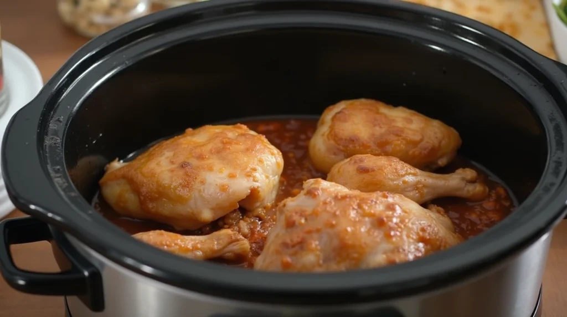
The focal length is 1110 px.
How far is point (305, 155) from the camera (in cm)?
83.7
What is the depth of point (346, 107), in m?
0.825
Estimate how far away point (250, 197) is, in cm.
75.9
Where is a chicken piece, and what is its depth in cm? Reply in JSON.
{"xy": [351, 231], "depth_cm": 65.3}
